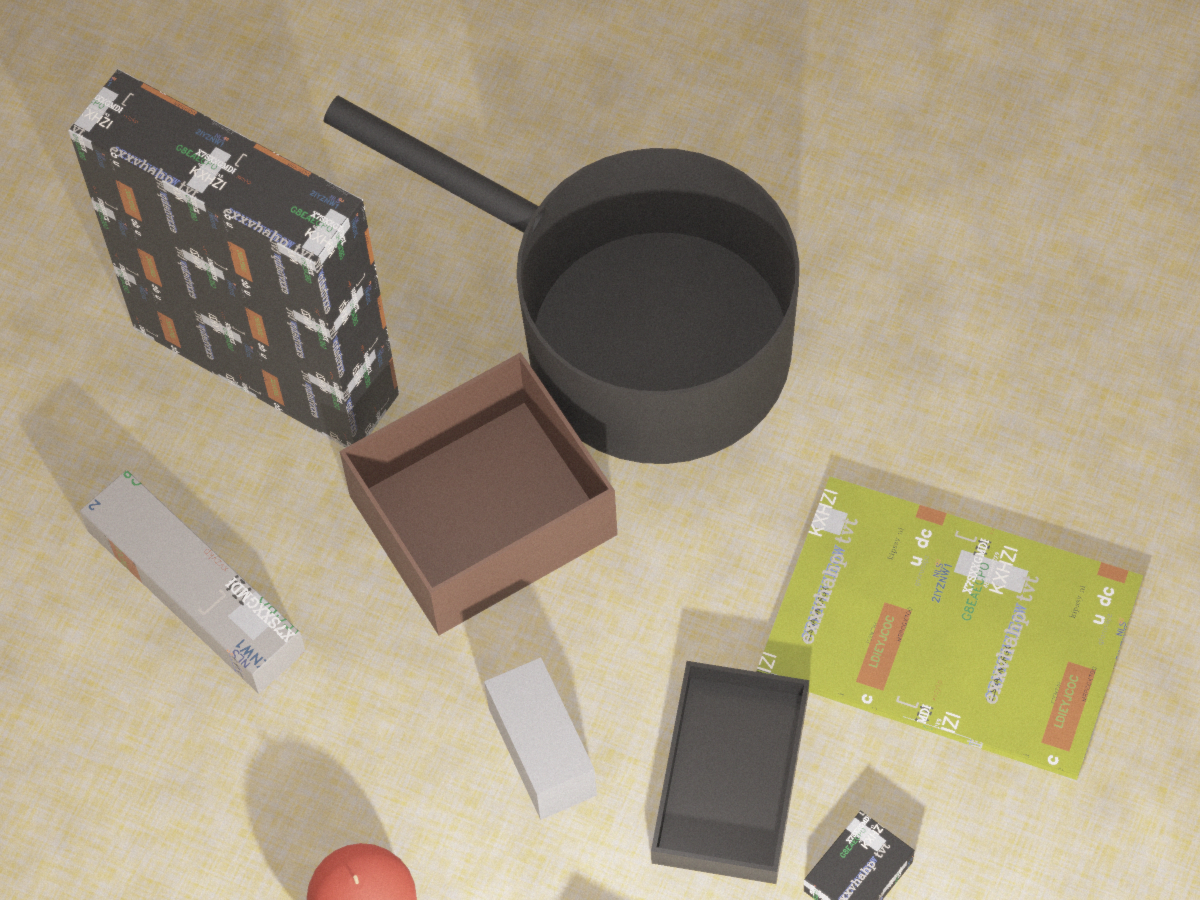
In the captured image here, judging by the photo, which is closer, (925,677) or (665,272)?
(925,677)

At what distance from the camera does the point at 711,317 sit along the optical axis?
2.427 metres

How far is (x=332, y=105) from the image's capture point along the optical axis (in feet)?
7.718

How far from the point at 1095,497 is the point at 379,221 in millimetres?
573

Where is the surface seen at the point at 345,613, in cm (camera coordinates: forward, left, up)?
(233.5, 18.1, -11.6)

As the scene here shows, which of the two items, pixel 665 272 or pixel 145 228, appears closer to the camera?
pixel 145 228

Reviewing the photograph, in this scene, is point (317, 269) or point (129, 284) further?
point (129, 284)

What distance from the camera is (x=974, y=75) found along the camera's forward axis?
8.261ft

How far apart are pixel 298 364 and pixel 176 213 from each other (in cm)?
16.0

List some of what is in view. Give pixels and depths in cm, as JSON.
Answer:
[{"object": "block", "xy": [541, 738], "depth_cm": 223.4}, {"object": "bin", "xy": [480, 493], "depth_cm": 237.0}]

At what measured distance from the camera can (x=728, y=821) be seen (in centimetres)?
225.4

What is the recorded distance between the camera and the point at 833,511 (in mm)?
2348

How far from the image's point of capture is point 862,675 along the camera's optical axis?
2.292 meters

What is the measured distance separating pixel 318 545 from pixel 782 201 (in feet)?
1.443

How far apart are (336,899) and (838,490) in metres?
0.473

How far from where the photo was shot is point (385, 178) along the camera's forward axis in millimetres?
2493

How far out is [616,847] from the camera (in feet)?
7.387

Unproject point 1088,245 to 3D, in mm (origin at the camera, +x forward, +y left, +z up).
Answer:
(2449, -364, 152)
